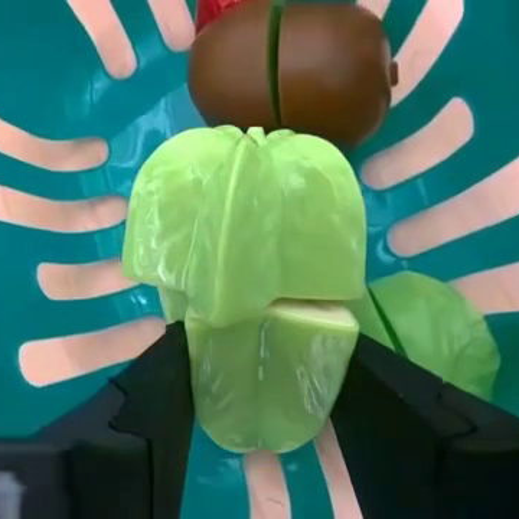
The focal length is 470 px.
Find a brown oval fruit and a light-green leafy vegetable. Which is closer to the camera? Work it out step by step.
Brown oval fruit: at (289, 65), depth ≈ 12.6 cm
Light-green leafy vegetable: at (247, 260), depth ≈ 7.9 cm
Depths: 7.9 < 12.6
Answer: light-green leafy vegetable
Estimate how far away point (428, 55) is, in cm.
13.6
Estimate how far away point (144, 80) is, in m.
0.186
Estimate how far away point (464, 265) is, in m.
0.149
